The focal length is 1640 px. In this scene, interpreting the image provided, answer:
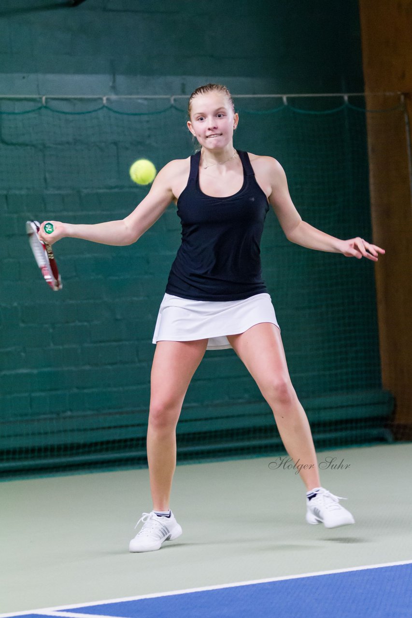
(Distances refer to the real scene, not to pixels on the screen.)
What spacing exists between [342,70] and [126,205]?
204cm

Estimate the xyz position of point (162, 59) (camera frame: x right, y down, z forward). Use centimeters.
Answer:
(-29, -167, 1099)

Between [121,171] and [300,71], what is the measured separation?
1.63m

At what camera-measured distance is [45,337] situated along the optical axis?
407 inches

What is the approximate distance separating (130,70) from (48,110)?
0.71 m

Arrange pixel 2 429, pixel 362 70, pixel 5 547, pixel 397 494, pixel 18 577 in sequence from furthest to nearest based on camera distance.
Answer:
pixel 362 70, pixel 2 429, pixel 397 494, pixel 5 547, pixel 18 577

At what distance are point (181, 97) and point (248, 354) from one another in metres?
5.28

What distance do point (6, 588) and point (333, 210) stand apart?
6.62 meters

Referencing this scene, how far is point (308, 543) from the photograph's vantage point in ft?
18.6

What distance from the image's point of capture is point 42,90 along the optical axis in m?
10.5

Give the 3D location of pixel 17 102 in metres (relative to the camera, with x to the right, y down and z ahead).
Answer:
(-1.20, -1.31, 10.40)

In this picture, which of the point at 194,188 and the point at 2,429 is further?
the point at 2,429

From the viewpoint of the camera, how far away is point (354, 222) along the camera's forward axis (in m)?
11.4

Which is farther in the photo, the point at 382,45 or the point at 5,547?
the point at 382,45

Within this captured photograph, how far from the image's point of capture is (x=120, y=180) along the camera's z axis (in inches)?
419

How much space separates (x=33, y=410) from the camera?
10.2 metres

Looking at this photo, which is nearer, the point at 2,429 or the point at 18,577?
the point at 18,577

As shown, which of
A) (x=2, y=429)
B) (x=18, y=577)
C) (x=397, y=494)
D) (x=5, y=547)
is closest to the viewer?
(x=18, y=577)

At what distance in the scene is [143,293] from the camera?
1069 centimetres

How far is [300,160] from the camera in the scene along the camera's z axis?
36.9ft

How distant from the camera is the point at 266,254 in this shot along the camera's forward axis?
11141 mm

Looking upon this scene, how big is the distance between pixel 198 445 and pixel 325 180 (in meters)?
2.11

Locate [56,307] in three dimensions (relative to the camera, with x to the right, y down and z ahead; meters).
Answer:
(-0.95, -0.01, 10.38)
